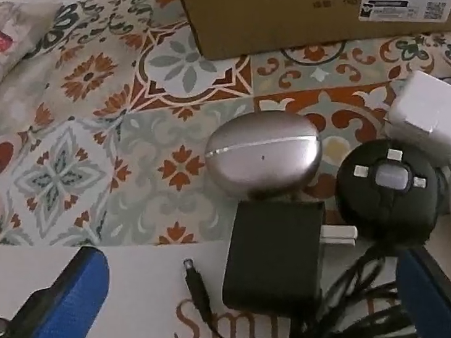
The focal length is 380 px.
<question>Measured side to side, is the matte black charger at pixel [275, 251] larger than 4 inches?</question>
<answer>no</answer>
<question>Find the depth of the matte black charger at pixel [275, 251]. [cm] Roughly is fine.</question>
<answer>16 centimetres</answer>
